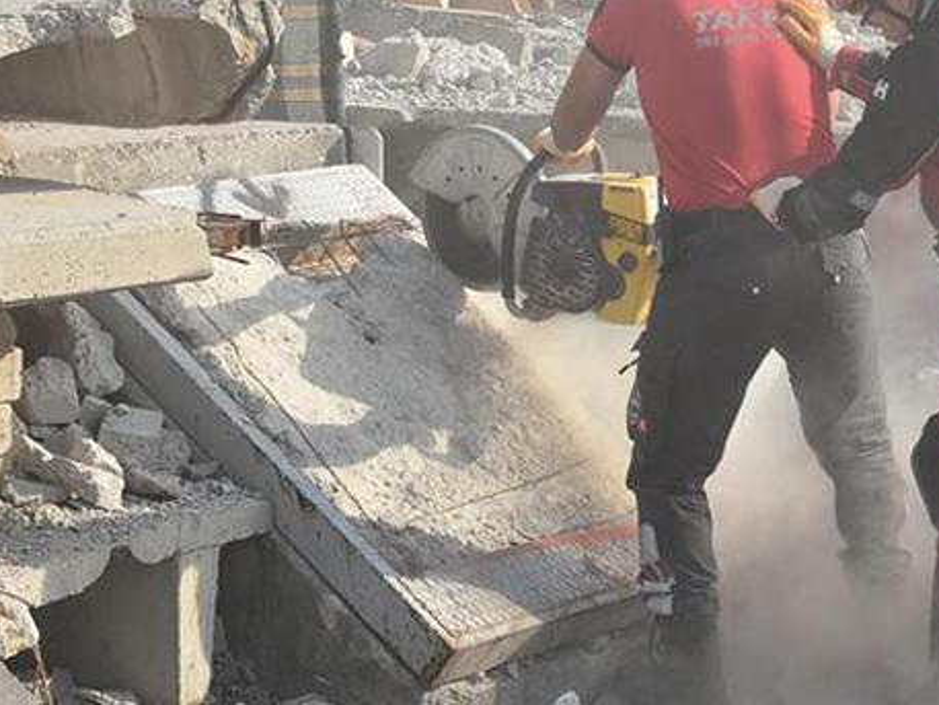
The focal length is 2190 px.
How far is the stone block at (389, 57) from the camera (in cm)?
907.0
